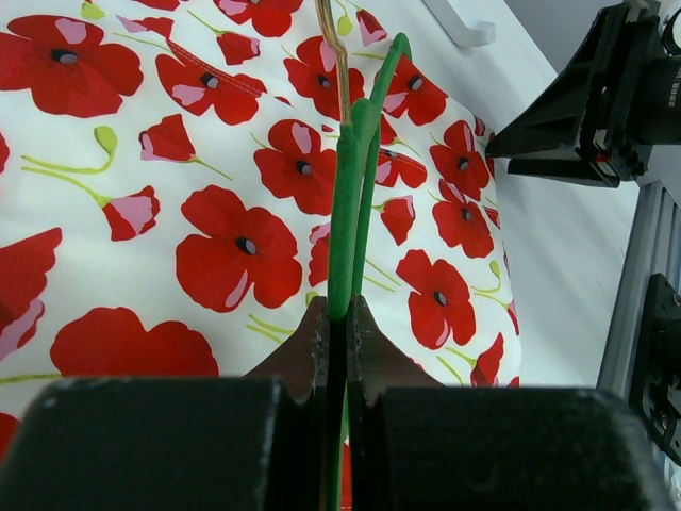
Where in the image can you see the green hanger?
[343,213]

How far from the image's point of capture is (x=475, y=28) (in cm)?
40.2

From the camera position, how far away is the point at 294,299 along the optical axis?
206 millimetres

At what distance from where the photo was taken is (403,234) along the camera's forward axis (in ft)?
0.87

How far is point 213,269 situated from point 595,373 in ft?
1.09

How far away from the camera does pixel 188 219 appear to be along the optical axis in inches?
7.70

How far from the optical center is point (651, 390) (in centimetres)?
36.7

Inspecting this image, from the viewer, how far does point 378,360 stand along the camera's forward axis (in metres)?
0.09

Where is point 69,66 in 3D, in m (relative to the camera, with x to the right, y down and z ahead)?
(-0.124, -0.087, 0.190)

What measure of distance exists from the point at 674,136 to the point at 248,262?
28.3cm

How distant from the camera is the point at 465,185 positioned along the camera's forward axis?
0.32 metres

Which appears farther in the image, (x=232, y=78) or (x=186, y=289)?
(x=232, y=78)

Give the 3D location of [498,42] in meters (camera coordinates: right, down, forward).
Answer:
(0.183, -0.246, 0.473)

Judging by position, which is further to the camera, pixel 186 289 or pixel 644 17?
pixel 644 17

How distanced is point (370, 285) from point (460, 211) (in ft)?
0.35

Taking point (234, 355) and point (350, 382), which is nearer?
point (350, 382)

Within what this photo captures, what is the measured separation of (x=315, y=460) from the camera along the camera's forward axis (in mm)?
60

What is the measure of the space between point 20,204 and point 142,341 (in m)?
0.07
